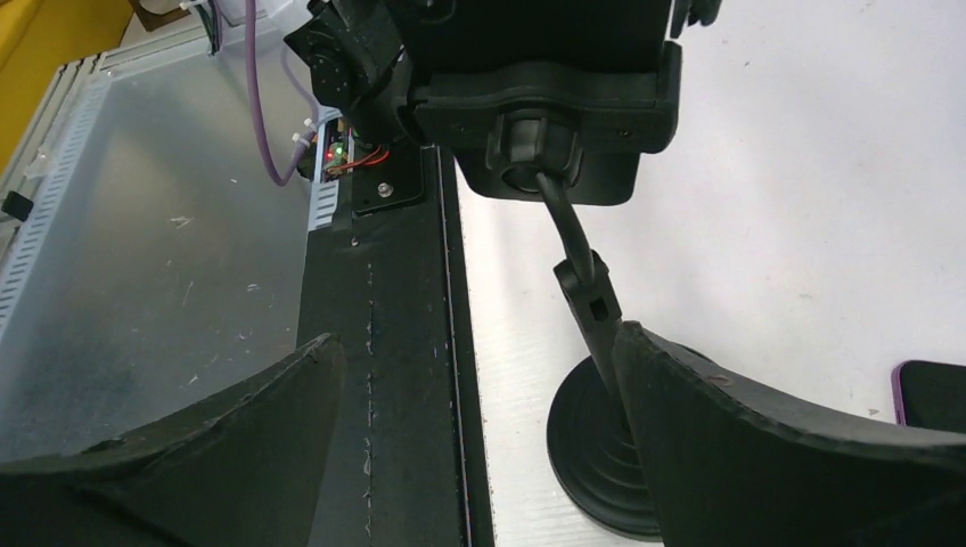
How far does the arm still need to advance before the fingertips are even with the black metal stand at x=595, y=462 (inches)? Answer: 0.8
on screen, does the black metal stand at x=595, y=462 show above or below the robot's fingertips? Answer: below
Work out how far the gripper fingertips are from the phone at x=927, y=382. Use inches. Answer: 11.5
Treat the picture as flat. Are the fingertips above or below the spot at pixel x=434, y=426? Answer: above
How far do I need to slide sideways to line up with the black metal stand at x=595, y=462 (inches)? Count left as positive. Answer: -2.7
